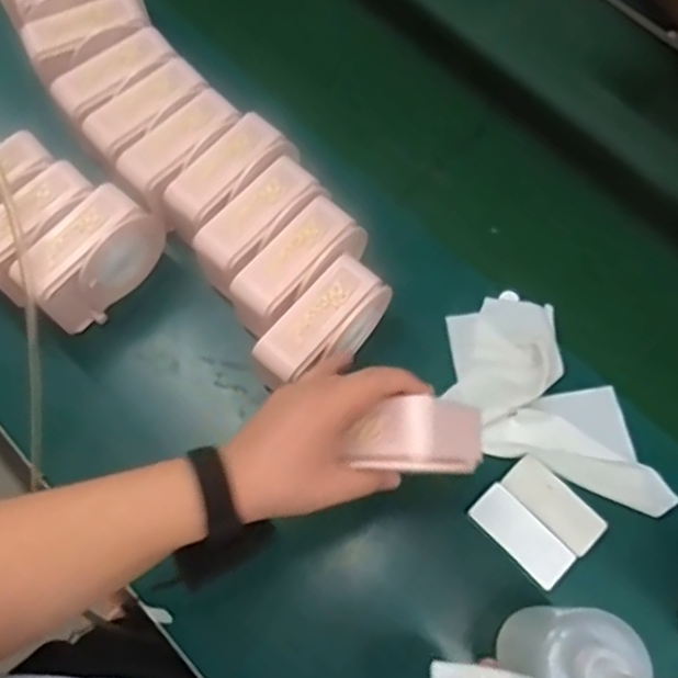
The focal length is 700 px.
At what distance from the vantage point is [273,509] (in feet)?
1.496

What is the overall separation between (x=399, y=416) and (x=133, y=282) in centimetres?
34.2

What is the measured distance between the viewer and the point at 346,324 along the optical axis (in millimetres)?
590

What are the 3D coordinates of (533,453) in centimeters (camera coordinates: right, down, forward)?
(17.6, 10.4, 63.2)

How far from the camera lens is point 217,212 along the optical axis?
0.631 m

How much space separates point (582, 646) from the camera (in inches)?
17.64

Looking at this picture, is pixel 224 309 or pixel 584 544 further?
pixel 224 309

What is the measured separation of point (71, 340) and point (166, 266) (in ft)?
0.382

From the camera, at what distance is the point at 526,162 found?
751 mm

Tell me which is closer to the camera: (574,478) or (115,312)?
(574,478)

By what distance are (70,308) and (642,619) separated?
570mm

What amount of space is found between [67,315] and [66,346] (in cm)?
3.7

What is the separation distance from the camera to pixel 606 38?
0.890 m

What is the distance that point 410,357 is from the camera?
2.223 ft

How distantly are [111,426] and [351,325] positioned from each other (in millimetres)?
247

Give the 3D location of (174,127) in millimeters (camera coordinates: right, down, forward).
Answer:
(-154, -198, 655)

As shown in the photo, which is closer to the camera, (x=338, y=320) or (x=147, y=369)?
(x=338, y=320)

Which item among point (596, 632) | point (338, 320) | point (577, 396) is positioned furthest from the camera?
point (577, 396)

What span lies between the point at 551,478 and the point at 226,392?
0.310 m

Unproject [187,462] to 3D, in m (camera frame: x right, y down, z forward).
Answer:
(-0.100, 0.081, 0.459)

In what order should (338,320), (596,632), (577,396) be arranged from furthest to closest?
(577,396) → (338,320) → (596,632)

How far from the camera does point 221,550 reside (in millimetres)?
466

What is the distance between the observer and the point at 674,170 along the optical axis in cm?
78.4
